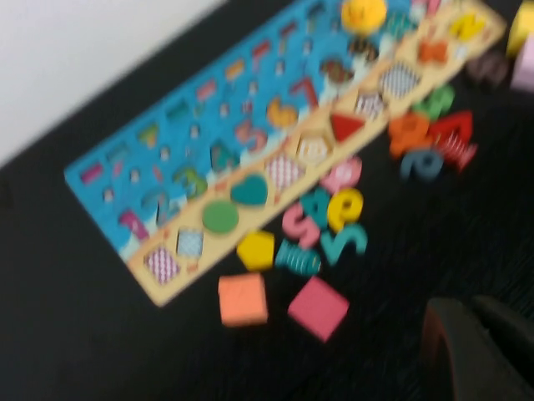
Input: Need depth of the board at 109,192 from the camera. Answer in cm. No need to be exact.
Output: around 52 centimeters
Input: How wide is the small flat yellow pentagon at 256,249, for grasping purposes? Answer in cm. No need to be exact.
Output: around 4 centimeters
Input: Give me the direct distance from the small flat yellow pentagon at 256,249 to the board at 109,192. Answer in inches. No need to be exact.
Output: around 7 inches
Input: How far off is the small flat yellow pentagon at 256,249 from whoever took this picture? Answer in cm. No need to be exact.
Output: around 47 centimeters
